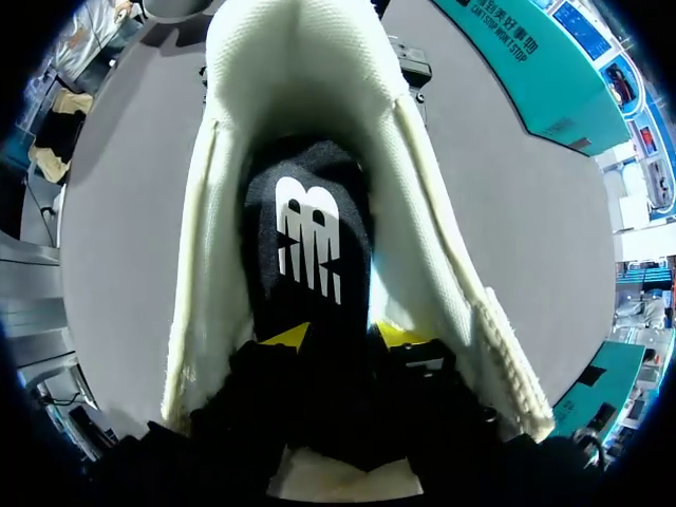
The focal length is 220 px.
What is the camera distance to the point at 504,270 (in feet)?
0.498

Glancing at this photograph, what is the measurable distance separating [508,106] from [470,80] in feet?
0.196

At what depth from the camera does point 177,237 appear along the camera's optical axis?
0.130m

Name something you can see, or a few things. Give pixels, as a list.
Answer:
- black insole [312, 233]

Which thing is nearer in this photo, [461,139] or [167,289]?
[167,289]

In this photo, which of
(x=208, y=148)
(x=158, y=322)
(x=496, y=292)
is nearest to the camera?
(x=208, y=148)

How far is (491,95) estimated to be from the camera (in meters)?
0.176

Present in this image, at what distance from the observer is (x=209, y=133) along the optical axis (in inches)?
1.90

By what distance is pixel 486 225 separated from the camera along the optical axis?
15.4cm

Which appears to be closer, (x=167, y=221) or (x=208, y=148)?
(x=208, y=148)

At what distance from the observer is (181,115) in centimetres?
13.7

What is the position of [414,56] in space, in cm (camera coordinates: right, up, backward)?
(4.0, 10.3, -8.7)

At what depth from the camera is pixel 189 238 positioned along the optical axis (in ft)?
0.152

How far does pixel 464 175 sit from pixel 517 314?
13.3 centimetres

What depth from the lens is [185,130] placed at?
0.447 feet

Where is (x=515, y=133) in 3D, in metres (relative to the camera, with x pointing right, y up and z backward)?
(0.195, 0.124, -0.173)

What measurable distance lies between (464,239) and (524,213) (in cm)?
8.7

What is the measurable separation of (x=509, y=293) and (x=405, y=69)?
7.31 inches
